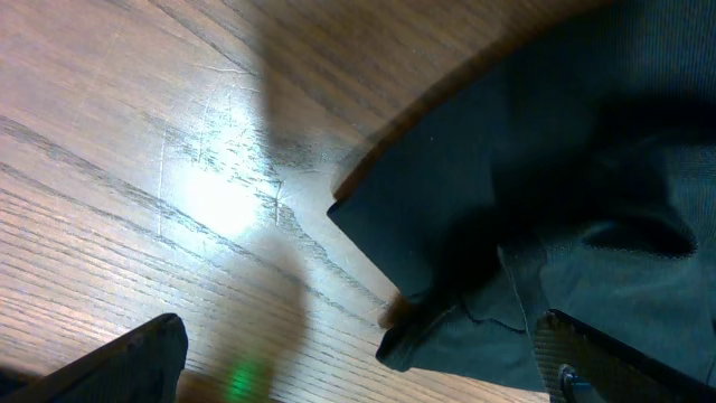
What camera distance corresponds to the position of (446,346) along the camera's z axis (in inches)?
7.34

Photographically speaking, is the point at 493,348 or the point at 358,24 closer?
the point at 358,24

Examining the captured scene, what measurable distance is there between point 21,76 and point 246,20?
91mm

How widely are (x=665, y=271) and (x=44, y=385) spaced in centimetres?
23.1

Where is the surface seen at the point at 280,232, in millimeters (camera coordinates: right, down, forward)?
(-39, 15, 176)

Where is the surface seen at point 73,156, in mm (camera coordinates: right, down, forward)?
(-123, -20, 154)

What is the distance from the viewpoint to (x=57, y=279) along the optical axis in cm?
17.6

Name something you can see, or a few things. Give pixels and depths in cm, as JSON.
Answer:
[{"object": "shirt", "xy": [448, 213], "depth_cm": 17.3}]

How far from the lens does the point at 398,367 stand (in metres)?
0.20

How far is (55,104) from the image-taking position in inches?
5.71

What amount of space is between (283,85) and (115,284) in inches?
5.15

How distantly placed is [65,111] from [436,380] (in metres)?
0.24

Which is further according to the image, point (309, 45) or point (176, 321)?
point (309, 45)

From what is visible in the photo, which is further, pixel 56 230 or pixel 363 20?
pixel 56 230

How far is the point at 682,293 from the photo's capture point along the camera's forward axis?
18.8cm

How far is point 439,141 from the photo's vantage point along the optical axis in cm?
16.0

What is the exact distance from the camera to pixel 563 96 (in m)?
0.15

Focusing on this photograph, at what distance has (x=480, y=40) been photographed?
0.15 m
